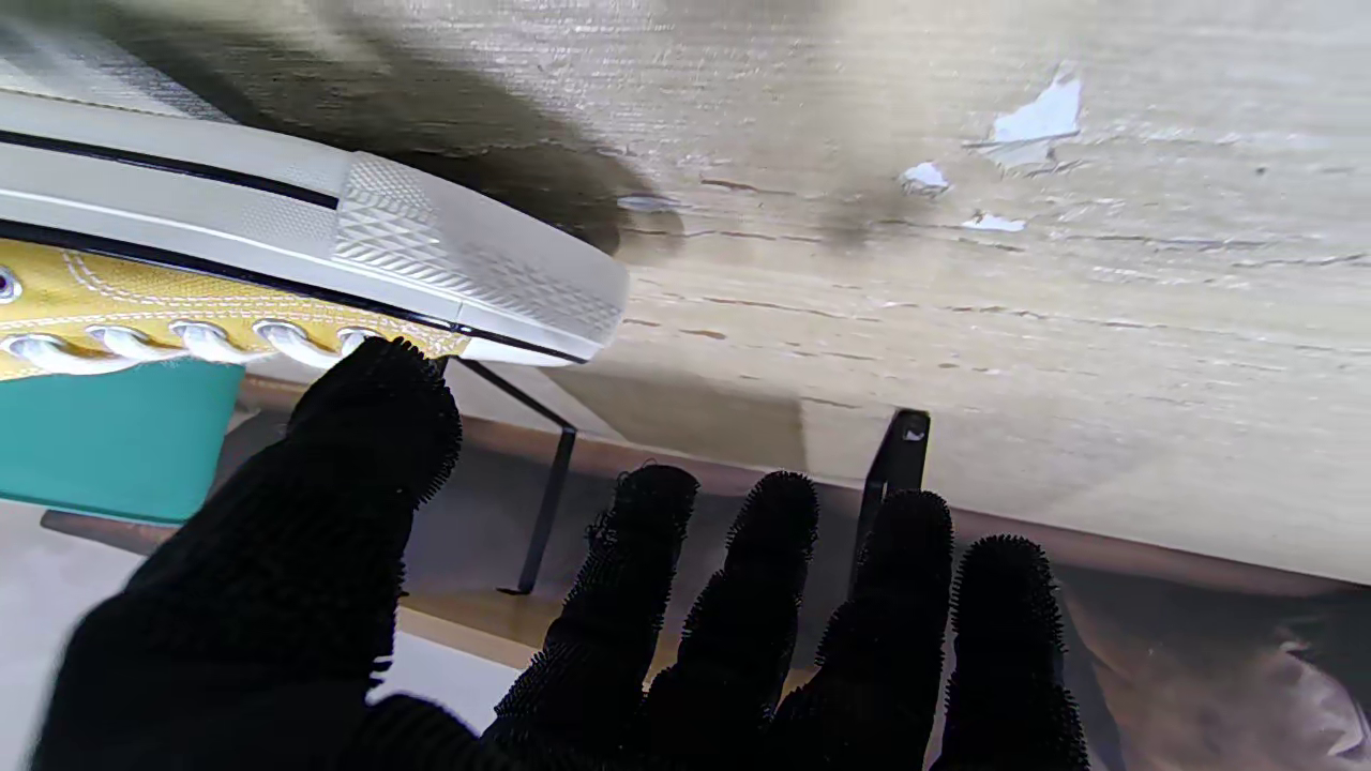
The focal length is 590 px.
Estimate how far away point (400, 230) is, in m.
0.126
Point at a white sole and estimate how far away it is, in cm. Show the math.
Location: (236, 201)
Endpoints: (289, 289), (326, 146)
Span in pixels = √((326 − 289)² + (289 − 146)²) = 148 px
Real span ≈ 3.2 cm
Distance = focal length × real span ÷ span in pixels = 590 × 3.2 ÷ 148 = 12.8 cm
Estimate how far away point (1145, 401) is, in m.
0.203
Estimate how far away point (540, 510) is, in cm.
51.8
